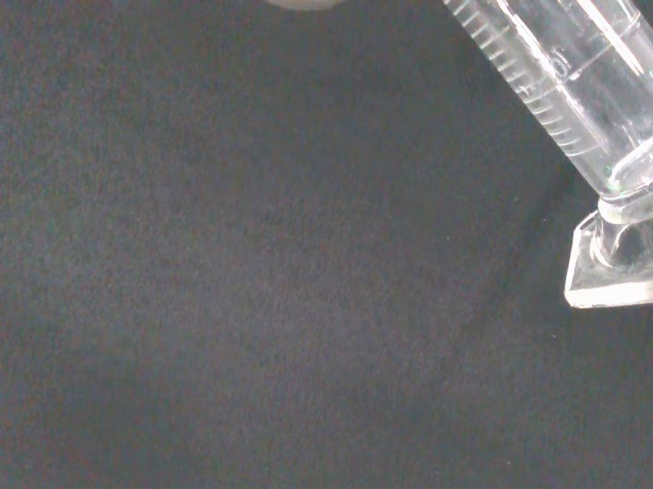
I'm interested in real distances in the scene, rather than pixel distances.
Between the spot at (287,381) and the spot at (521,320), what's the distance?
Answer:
About 123 millimeters, straight-line.
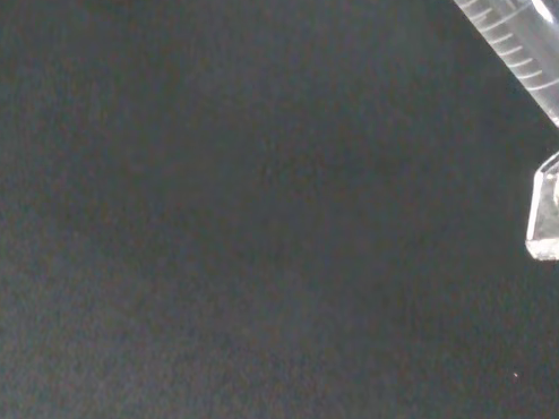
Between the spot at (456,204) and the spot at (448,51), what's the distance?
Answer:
About 55 millimeters, straight-line.
